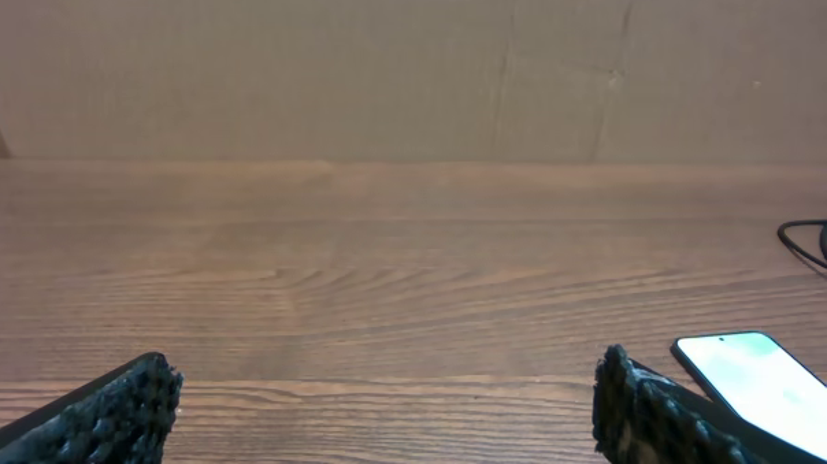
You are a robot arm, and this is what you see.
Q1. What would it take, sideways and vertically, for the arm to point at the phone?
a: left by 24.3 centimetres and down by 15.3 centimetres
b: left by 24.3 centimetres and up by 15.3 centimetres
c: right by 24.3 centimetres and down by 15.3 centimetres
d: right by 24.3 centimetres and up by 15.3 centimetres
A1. c

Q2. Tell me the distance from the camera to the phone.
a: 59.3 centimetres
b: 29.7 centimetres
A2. b

